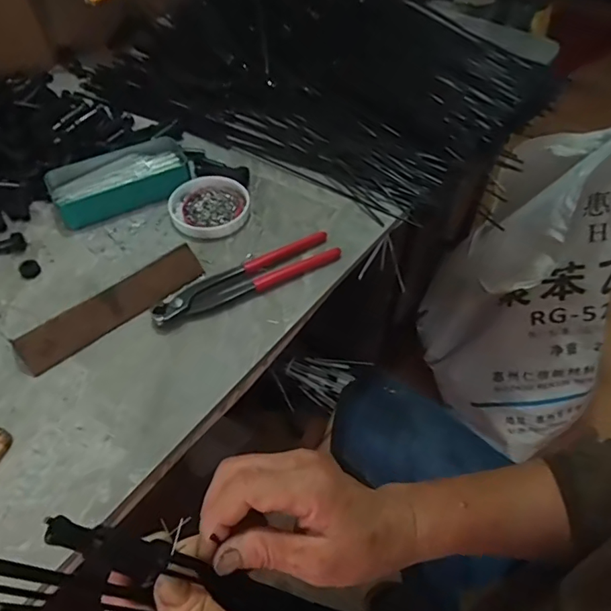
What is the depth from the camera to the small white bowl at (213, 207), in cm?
57.8
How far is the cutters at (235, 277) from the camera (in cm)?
49.9
